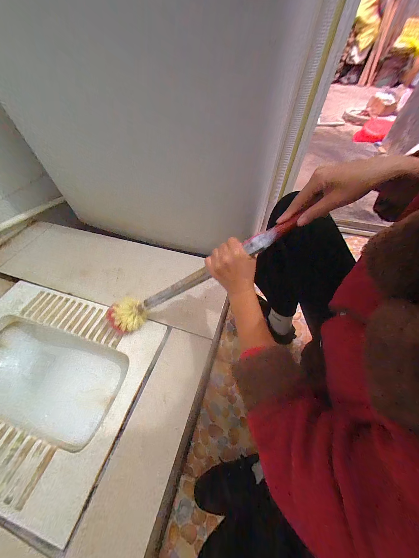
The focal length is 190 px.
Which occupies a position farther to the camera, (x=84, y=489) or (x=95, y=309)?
(x=95, y=309)

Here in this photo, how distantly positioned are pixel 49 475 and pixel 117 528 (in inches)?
6.28

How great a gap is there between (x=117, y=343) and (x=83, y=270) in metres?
0.32

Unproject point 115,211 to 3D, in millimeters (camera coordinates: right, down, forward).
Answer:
(-337, -241, 694)

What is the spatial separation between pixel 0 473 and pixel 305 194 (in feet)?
2.46

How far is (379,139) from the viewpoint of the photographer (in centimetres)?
178.5

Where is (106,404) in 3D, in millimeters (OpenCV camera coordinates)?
(-261, 320, 491)

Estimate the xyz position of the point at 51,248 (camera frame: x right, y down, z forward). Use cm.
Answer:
(-60.3, -11.6, 74.0)

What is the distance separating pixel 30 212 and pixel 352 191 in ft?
3.73

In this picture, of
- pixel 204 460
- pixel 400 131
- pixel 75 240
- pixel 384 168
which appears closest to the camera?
pixel 384 168

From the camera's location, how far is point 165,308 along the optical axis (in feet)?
1.88

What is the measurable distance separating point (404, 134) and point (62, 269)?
225.4 centimetres

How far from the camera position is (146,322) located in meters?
0.55

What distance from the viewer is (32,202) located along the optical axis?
0.83m

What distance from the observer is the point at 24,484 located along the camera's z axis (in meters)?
0.36

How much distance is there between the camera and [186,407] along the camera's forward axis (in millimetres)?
430

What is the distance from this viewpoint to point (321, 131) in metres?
2.06

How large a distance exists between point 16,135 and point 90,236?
0.44 meters

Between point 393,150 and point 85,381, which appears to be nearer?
point 85,381

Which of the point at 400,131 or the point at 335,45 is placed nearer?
the point at 335,45

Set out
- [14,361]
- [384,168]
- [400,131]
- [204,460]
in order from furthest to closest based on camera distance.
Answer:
[400,131] → [14,361] → [204,460] → [384,168]

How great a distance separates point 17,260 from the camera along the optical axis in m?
0.70

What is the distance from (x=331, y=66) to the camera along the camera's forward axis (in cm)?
61.7
